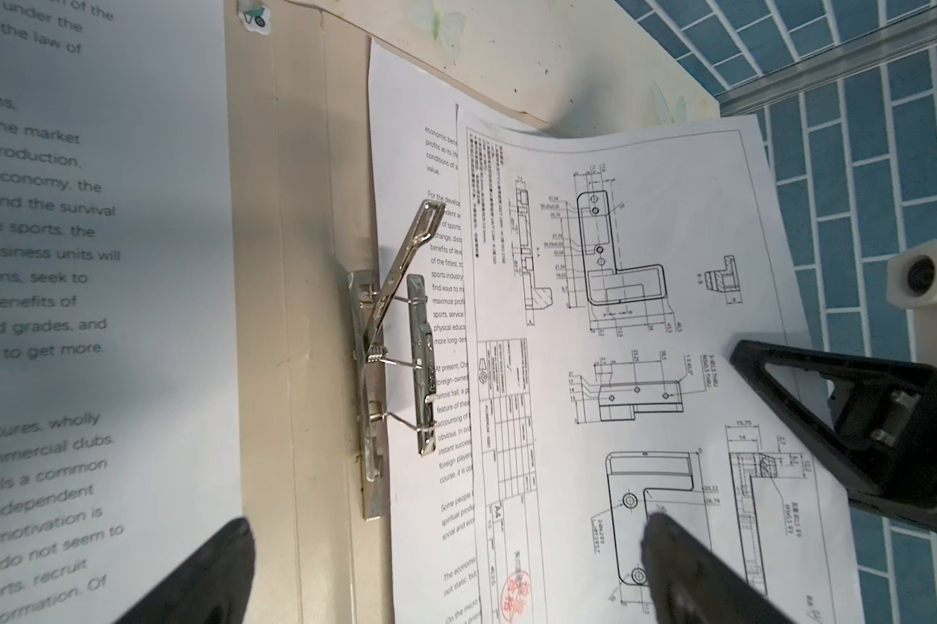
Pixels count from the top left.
If the folder seen at (287, 225) is tapped gently on its right side as the camera sees it, so it shifts a bit, are the red stamp seen at (517, 591) and the folder seen at (287, 225) closer together or further apart afterwards?
further apart
If this photo were printed on thin paper and viewed from the printed side, on which side would the folder seen at (287, 225) be: left or right?
left
Which of the folder seen at (287, 225) or the red stamp seen at (517, 591) would a wiper moving upward from the image's bottom border reach sooner?
the red stamp
